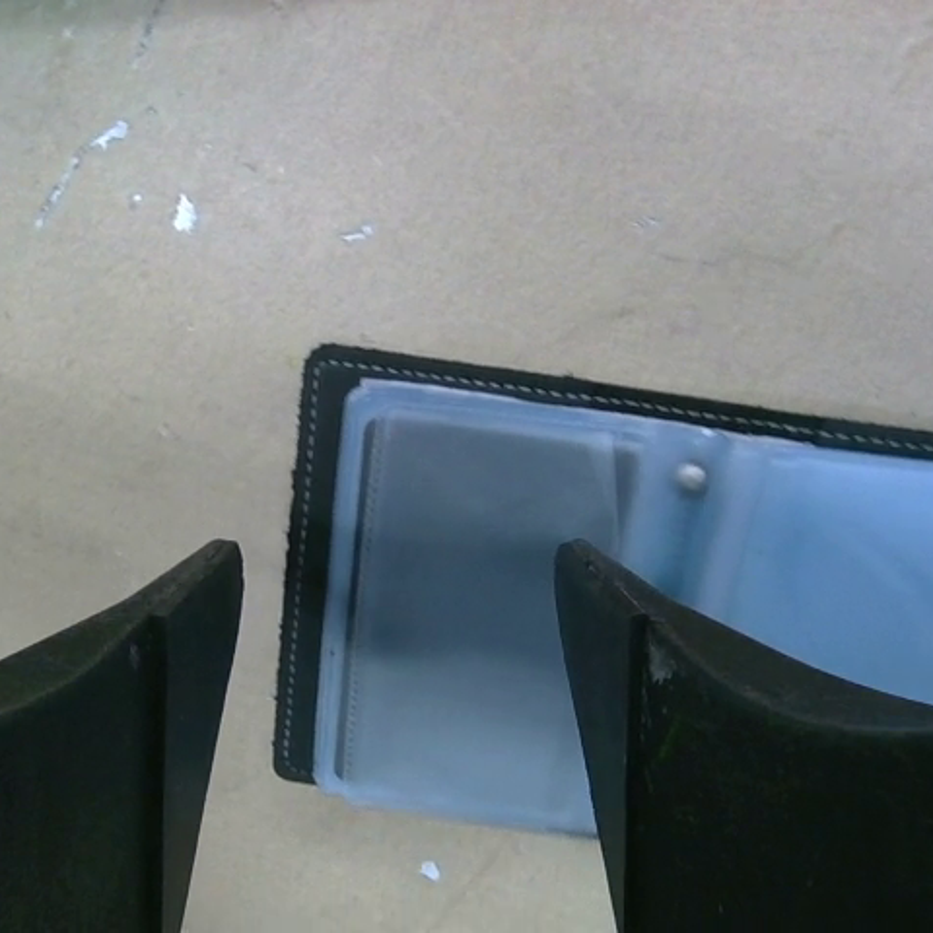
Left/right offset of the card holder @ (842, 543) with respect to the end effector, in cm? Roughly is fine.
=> 9 centimetres to the right
